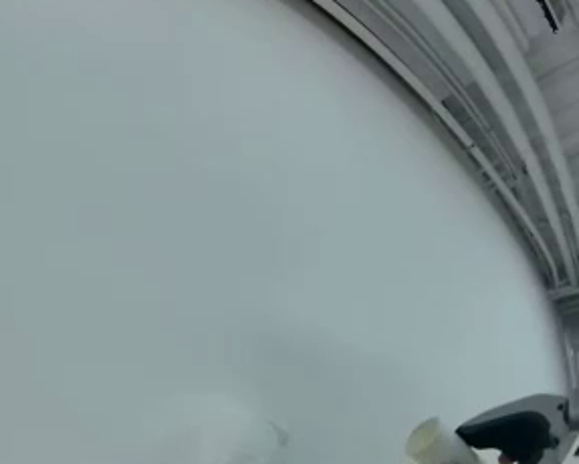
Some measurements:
**At what distance from the camera does the spot at pixel column 216, row 432 appear?
A: 43 cm
B: 21 cm**
B: 21 cm

**At what distance from the camera does the spot at pixel column 430, row 424 appear?
A: 12 cm
B: 36 cm
C: 21 cm**
C: 21 cm

**At what distance from the camera does the spot at pixel column 148, row 269 appear?
A: 20 cm
B: 28 cm**
B: 28 cm

**At what distance from the camera does the spot at pixel column 140, row 398 appear?
A: 11 cm
B: 22 cm**
B: 22 cm

